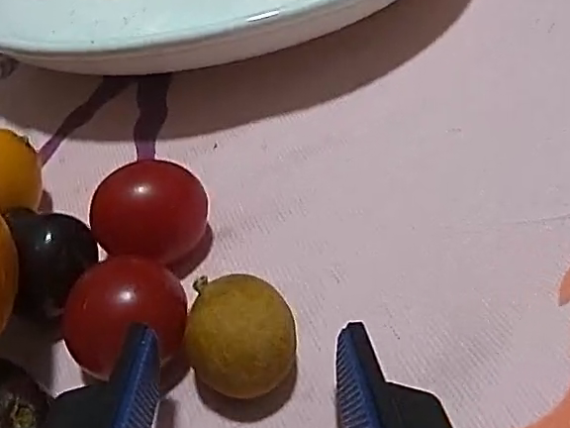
- If a hook dragged the red tomato near [148, 206] horizontally until it reached the nearer side edge of the picture, would it move left or right?
- left
- Moving the small brown round fruit near [242, 323] only sideways to close the gap with the red tomato near [148, 206], does it go right or left?
- left
